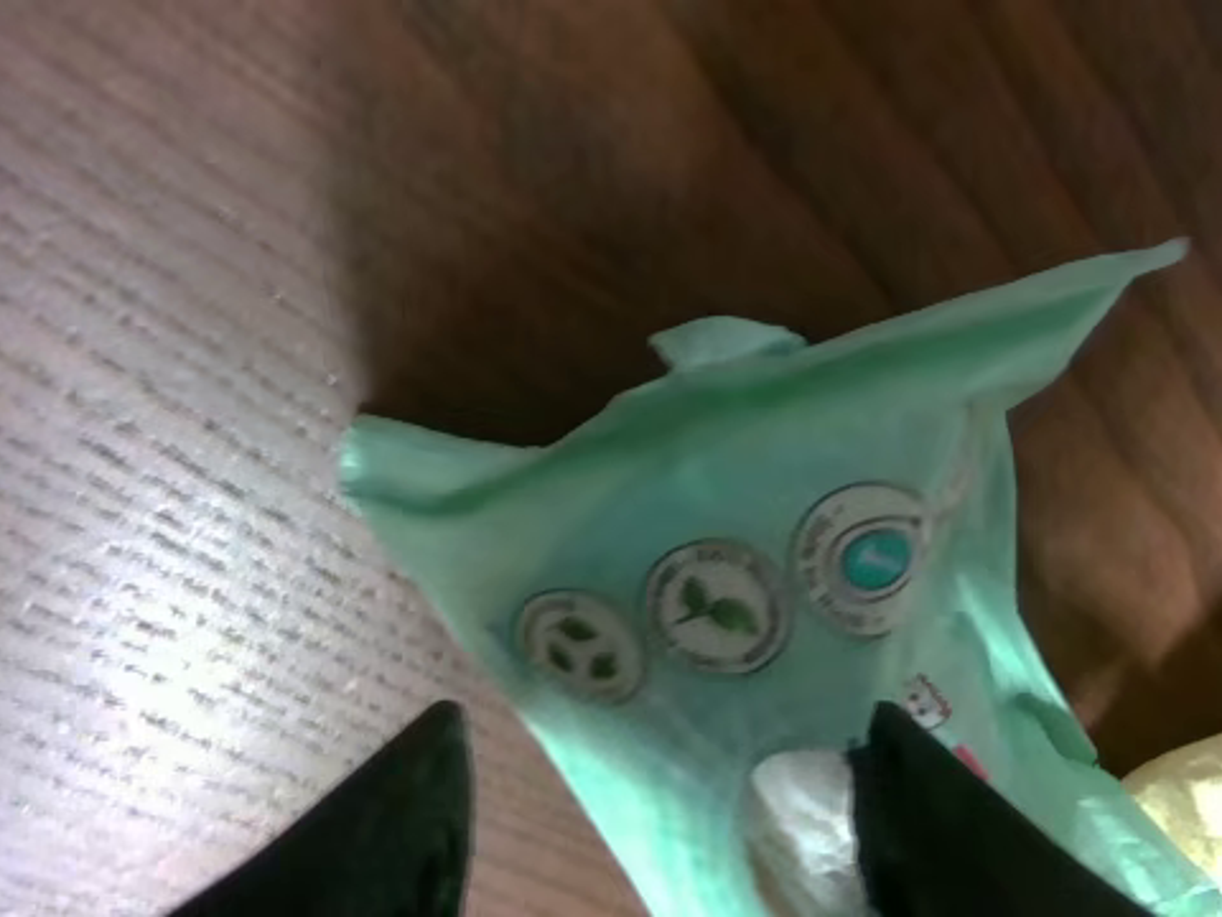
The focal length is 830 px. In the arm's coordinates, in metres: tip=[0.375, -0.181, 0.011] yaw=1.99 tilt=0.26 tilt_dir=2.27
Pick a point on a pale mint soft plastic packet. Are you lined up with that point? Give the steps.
Pale mint soft plastic packet: pixel (711, 574)
Going straight down, the gripper lands at: (644, 752)
Gap right in the picture ≈ 0.006 m
Gap up in the picture ≈ 0.026 m
Picture right, in the arm's axes = (cos(yaw), sin(yaw)) = (cos(1.99), sin(1.99)) = (-0.407, 0.913)
Picture up, in the arm's axes = (-sin(yaw), cos(yaw)) = (-0.913, -0.407)
Move = gap right × picture right + gap up × picture up = 0.006 × (-0.407, 0.913) + 0.026 × (-0.913, -0.407) = (-0.026, -0.005) m
Goal = tip + move = (0.375, -0.181) + (-0.026, -0.005) = (0.349, -0.186) m
Length of the move = √((-0.026)² + (-0.005)²) = 0.026 m
Lined up (within 0.02 m)? 0.026 ≥ 0.02, so no
